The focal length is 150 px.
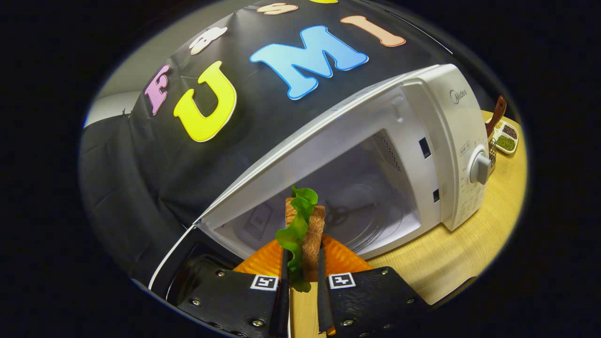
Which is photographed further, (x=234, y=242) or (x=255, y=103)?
(x=255, y=103)

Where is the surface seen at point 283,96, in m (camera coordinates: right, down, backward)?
(-0.056, -0.259, -0.400)

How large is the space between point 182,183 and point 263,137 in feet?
1.553

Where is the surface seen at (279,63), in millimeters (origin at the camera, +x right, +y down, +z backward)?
(-73, -399, -360)

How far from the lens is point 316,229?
0.118 m

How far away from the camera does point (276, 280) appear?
6.1cm

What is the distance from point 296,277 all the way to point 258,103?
19.10 inches

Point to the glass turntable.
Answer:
(357,221)

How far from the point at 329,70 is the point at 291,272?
52.5 cm

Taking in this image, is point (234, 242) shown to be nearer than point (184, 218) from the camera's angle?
Yes

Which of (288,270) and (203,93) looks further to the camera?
(203,93)

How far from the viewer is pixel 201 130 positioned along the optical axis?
44.5 cm

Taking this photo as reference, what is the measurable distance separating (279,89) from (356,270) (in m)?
0.492

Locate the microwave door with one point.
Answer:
(188, 263)

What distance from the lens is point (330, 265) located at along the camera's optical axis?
8.2 cm

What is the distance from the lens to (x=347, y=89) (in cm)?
37.5

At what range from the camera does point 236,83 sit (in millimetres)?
390

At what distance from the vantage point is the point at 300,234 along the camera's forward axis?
11.3 centimetres

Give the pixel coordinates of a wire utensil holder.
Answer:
(493,146)

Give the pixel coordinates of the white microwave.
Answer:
(422, 141)

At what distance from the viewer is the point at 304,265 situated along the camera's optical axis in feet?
0.313
